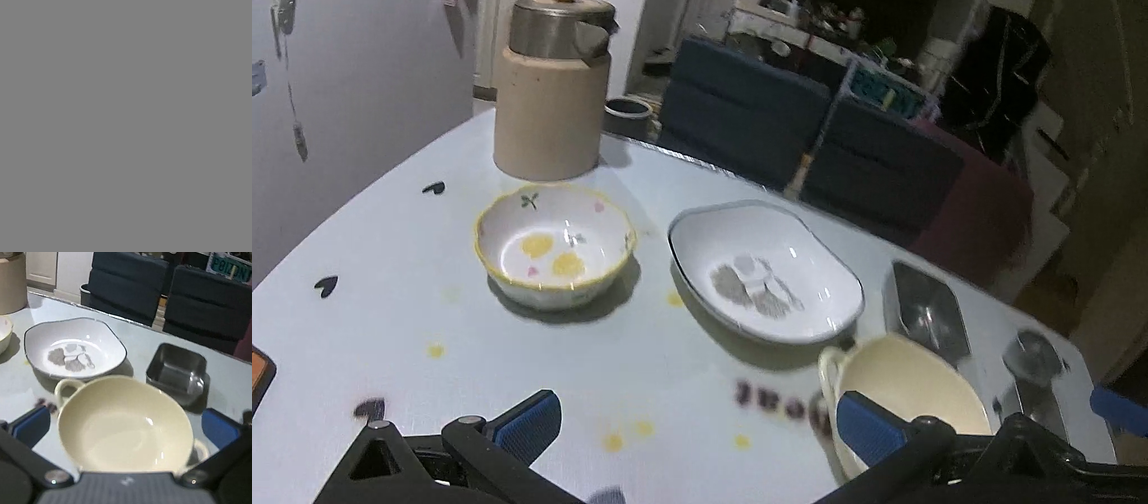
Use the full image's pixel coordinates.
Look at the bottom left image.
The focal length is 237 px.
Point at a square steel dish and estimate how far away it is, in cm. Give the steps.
Pixel: (176, 372)
Edges: (151, 360), (204, 386)
Span in the image = sqrt((204 - 151)**2 + (386 - 360)**2) = 59 px
Real span ~ 11.4 cm
Distance = focal length * real span / span in the image = 237 * 11.4 / 59 = 45.8 cm
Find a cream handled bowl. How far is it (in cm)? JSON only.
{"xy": [125, 424], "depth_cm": 36.0}
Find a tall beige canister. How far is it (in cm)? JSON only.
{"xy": [2, 279], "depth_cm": 51.5}
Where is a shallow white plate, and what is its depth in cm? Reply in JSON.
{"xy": [75, 347], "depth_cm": 50.6}
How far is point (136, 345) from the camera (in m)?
0.549
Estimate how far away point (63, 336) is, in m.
0.513
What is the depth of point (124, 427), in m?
0.355
